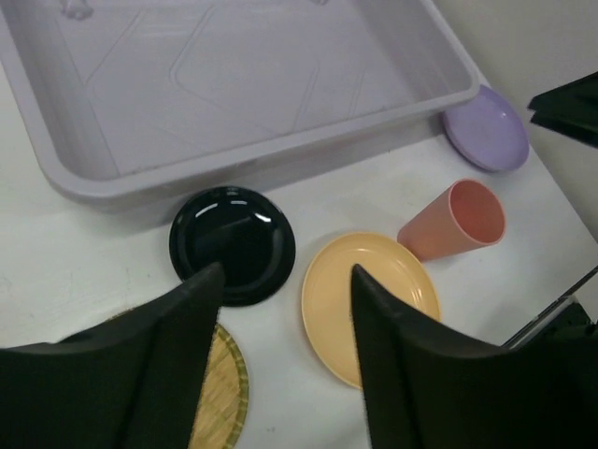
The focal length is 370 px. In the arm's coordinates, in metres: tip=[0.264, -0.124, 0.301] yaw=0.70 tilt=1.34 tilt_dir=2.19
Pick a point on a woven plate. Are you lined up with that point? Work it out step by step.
Woven plate: at (225, 393)
Spot straight below the gripper: (204, 350)
Gap right in the picture ≈ 0.024 m
Gap up in the picture ≈ -0.043 m
Picture right, in the arm's axes = (cos(yaw), sin(yaw)) = (cos(0.70), sin(0.70)) = (0.765, 0.644)
Picture up, in the arm's axes = (-sin(yaw), cos(yaw)) = (-0.644, 0.765)
Move = gap right × picture right + gap up × picture up = 0.024 × (0.765, 0.644) + (-0.043) × (-0.644, 0.765) = (0.046, -0.017) m
Goal = tip + move = (0.264, -0.124) + (0.046, -0.017) = (0.310, -0.141) m
Length of the move = √(0.046² + (-0.017)²) = 0.049 m
Lined up (within 0.02 m)? 0.049 ≥ 0.02, so no
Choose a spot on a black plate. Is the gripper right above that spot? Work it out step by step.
Black plate: at (231, 226)
Spot straight below the gripper: (204, 350)
Gap right in the picture ≈ 0.015 m
Gap up in the picture ≈ 0.143 m
Picture right, in the arm's axes = (cos(yaw), sin(yaw)) = (cos(0.70), sin(0.70)) = (0.765, 0.644)
Picture up, in the arm's axes = (-sin(yaw), cos(yaw)) = (-0.644, 0.765)
Move = gap right × picture right + gap up × picture up = 0.015 × (0.765, 0.644) + 0.143 × (-0.644, 0.765) = (-0.081, 0.119) m
Goal = tip + move = (0.264, -0.124) + (-0.081, 0.119) = (0.183, -0.005) m
Length of the move = √((-0.081)² + 0.119²) = 0.144 m
Lined up (within 0.02 m)? 0.144 ≥ 0.02, so no
